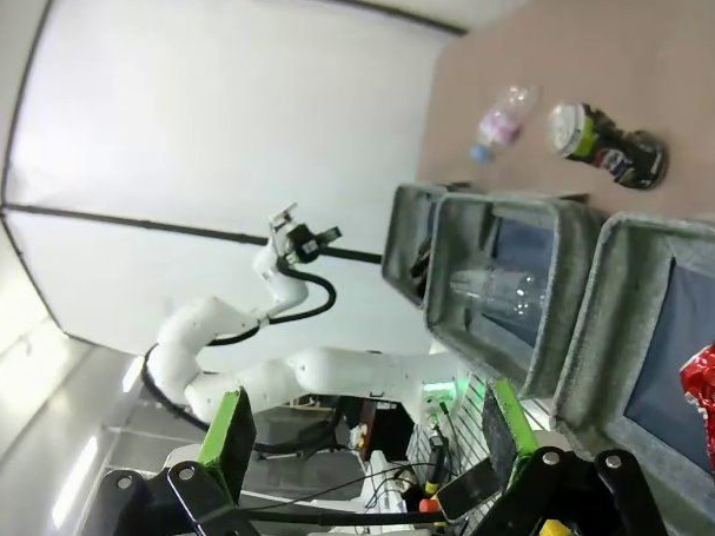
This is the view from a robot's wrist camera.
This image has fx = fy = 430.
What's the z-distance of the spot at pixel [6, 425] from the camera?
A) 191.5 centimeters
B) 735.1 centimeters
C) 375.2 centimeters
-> A)
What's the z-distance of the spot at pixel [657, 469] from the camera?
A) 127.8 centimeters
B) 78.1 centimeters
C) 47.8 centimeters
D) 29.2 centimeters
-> D)
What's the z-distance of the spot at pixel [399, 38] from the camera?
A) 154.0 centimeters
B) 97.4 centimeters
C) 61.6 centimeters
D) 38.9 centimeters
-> A)
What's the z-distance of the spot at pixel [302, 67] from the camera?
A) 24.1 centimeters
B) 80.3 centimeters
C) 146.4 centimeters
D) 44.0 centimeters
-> C)
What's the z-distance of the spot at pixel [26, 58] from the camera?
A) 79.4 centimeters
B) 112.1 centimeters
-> B)
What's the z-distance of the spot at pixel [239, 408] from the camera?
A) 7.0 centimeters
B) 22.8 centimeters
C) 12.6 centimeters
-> C)
